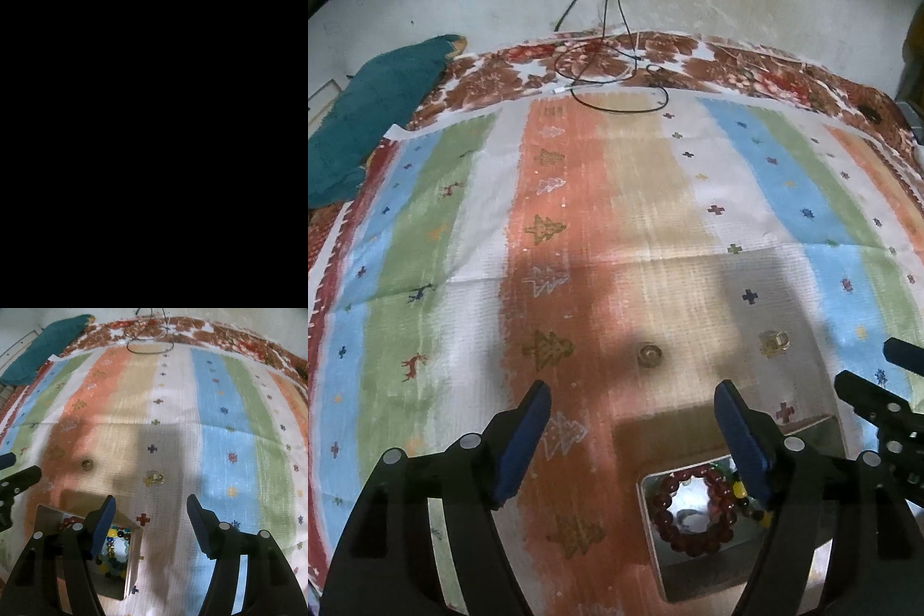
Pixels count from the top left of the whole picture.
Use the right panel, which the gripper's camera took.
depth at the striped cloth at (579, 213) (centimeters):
30.1
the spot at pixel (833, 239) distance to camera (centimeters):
29.3
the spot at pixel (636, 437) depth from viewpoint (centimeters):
20.3
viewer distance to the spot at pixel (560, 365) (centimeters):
22.6
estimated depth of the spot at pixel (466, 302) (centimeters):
25.0
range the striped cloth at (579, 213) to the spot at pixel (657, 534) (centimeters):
30.5
